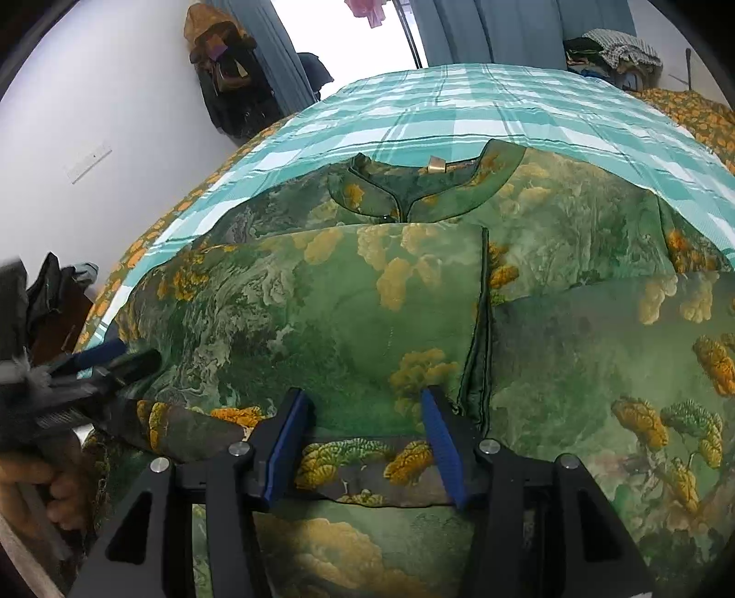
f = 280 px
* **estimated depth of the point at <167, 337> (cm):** 16.3
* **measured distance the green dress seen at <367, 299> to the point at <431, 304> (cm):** 2.7
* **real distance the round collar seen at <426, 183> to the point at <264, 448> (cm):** 20.3
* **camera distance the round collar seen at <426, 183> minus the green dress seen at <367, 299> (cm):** 7.9
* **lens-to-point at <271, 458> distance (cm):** 7.0
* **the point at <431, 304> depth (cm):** 10.9
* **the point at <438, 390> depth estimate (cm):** 10.0
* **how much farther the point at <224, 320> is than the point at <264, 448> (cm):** 7.1
